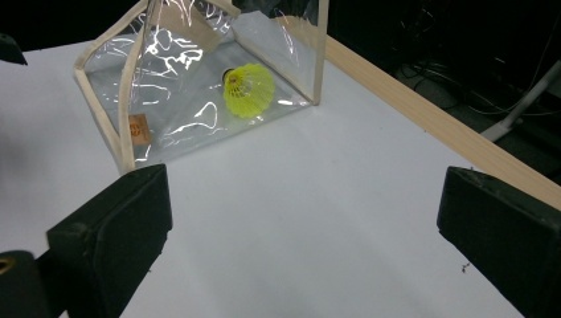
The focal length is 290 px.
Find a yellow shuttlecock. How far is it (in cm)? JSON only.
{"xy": [249, 90], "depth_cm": 35.7}
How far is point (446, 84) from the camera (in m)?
1.66
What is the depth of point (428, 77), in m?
1.69
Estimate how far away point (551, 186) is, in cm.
35.3
